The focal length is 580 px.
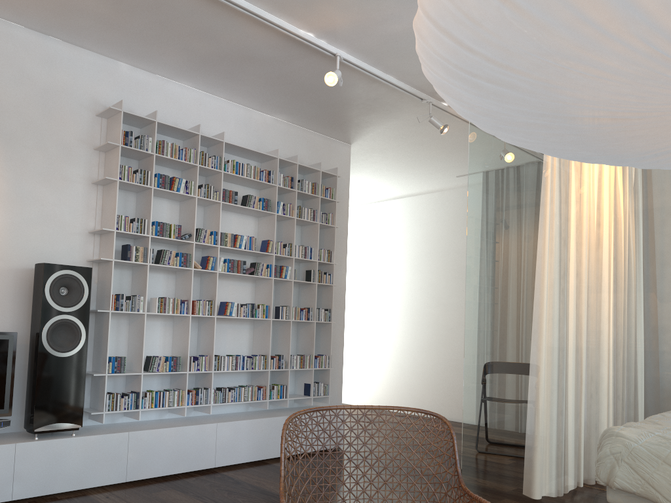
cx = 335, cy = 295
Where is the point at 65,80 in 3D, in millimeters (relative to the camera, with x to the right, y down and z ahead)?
(-1732, -1373, 3712)

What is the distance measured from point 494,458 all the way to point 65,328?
8.21 ft

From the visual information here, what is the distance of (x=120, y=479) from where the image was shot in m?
3.56

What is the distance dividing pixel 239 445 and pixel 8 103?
2667mm

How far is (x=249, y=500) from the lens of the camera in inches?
132

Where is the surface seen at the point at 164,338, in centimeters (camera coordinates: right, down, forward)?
(-123, 31, 417)

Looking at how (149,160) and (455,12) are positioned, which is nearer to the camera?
(455,12)

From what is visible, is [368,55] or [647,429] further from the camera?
[368,55]

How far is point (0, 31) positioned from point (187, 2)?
120cm

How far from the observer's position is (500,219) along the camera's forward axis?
281 cm

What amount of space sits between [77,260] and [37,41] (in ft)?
4.49

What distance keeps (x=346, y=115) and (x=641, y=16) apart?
4.13m

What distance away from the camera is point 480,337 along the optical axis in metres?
2.84

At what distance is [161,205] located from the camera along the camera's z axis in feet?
13.7

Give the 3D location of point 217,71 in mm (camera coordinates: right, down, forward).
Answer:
(-828, -1570, 4059)

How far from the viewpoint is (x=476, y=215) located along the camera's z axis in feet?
9.53

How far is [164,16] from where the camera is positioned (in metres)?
3.37

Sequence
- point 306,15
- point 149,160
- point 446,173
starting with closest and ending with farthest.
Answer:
point 306,15 < point 149,160 < point 446,173

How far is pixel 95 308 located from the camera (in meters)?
3.81

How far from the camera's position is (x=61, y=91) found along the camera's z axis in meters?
3.69

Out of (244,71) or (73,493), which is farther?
(244,71)

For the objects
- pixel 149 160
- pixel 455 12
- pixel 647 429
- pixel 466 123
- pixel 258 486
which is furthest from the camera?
pixel 466 123

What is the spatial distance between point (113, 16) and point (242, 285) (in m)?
2.08
